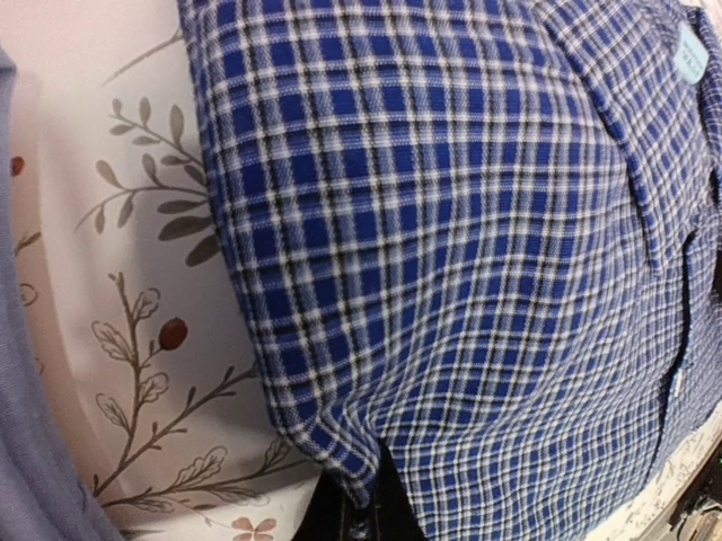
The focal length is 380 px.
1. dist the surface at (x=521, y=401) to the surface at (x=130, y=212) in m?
Around 0.11 m
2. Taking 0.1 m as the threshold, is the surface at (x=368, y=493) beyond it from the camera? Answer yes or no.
No
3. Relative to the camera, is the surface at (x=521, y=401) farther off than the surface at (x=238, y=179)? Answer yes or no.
Yes
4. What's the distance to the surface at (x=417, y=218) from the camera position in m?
Around 0.07 m
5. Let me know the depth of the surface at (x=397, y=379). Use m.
Around 0.08 m
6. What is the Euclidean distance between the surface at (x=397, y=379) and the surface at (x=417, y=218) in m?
Around 0.04 m
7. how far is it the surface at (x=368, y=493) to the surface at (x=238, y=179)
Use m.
Around 0.07 m
